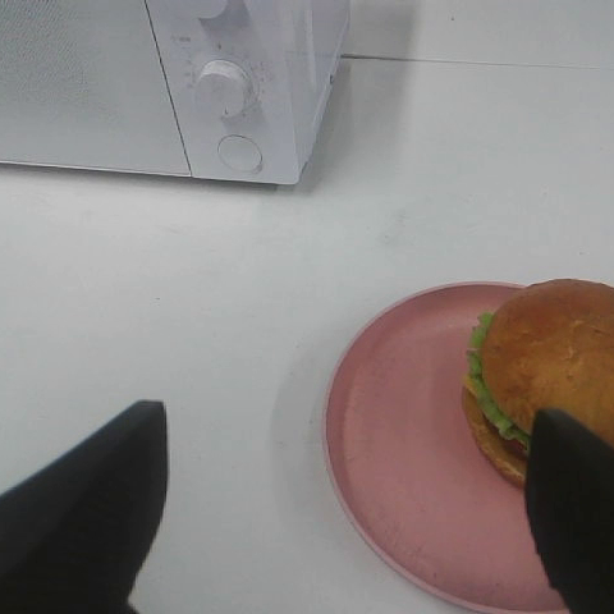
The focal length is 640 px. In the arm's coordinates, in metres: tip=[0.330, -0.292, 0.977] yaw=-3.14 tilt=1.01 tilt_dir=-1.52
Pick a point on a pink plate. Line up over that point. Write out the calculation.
Pink plate: pixel (392, 436)
Spot straight below the gripper: below the picture
Error right in the picture ~ 0.013 m
Error up in the picture ~ 0.112 m
Picture right, in the arm's axes = (cos(yaw), sin(yaw)) = (cos(-3.14), sin(-3.14)) = (-1.000, -0.002)
Picture up, in the arm's axes = (-sin(yaw), cos(yaw)) = (0.002, -1.000)
Move = error right * picture right + error up * picture up = 0.013 * (-1.000, -0.002) + 0.112 * (0.002, -1.000) = (-0.013, -0.112) m
Target = tip + move = (0.330, -0.292) + (-0.013, -0.112) = (0.317, -0.404) m
Distance to move = sqrt((-0.013)**2 + (-0.112)**2) = 0.113 m
Lined up before the move (within 0.02 m)? 0.113 >= 0.02, so no
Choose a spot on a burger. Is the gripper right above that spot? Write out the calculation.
Burger: pixel (578, 366)
Spot straight below the gripper: below the picture
Error right in the picture ~ 0.101 m
Error up in the picture ~ 0.105 m
Picture right, in the arm's axes = (cos(yaw), sin(yaw)) = (cos(-3.14), sin(-3.14)) = (-1.000, -0.002)
Picture up, in the arm's axes = (-sin(yaw), cos(yaw)) = (0.002, -1.000)
Move = error right * picture right + error up * picture up = 0.101 * (-1.000, -0.002) + 0.105 * (0.002, -1.000) = (-0.101, -0.105) m
Target = tip + move = (0.330, -0.292) + (-0.101, -0.105) = (0.229, -0.397) m
Distance to move = sqrt((-0.101)**2 + (-0.105)**2) = 0.146 m
Lined up (within 0.02 m)? 0.146 >= 0.02, so no
